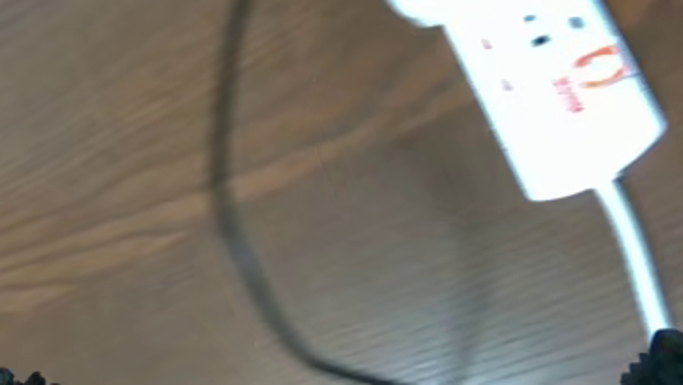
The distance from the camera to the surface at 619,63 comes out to 0.29 metres.
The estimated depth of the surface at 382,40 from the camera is 0.34 metres.
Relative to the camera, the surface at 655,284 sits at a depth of 0.30 metres.
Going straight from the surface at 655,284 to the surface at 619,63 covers 0.11 metres.
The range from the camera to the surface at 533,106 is 0.29 metres.
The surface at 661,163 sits 0.30 metres from the camera.
